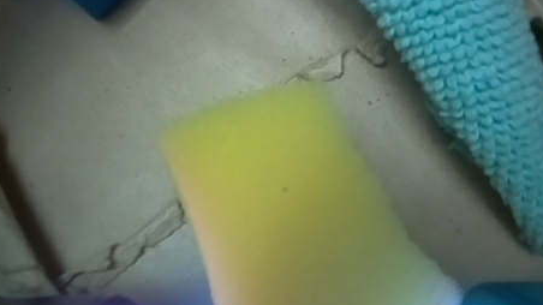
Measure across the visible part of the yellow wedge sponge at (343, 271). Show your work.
Physical size ≈ 4.5 cm
Edges: (214, 301), (423, 254)
Size in the image = √((423 - 214)² + (301 - 254)²) = 214 px
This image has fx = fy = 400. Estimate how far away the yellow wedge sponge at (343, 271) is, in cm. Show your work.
Distance = focal length × physical size / size in the image = 400 × 4.5 / 214 = 8.4 cm
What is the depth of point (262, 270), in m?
0.083
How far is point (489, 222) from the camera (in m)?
0.084
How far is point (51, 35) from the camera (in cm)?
8.6
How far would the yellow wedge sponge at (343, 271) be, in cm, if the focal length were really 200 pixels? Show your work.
Distance = focal length × physical size / size in the image = 200 × 4.5 / 214 = 4.2 cm
